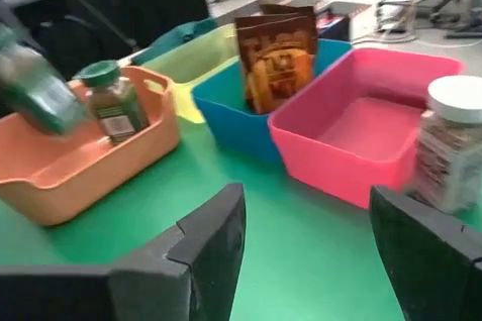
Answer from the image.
Query: Say someone nudges the white-lidded jar straight toward the middle of the picture. Would it slide right or left?
Result: Left
Query: A puck slides from the orange tray near (49, 174) horizontally toward the left border of the image. Will it go over the image's central vertical line?
Result: No
